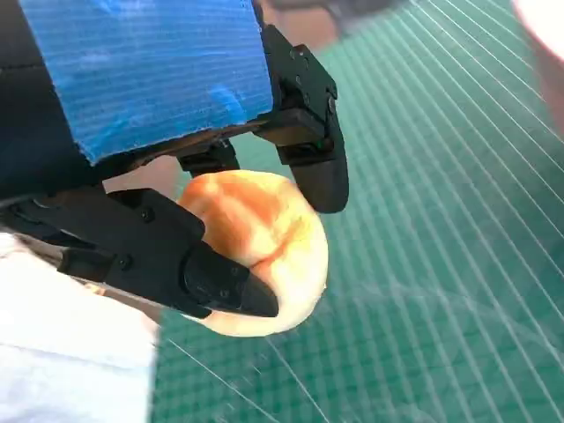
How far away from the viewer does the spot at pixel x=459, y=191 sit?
19.0 centimetres.
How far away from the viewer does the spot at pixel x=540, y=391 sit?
12.8 centimetres.
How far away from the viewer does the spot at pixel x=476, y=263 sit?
16.5 centimetres.
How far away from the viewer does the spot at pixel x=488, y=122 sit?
20.7 centimetres.
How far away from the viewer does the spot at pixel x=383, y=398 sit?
14.9 centimetres.
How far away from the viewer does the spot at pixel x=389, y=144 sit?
23.3 centimetres.
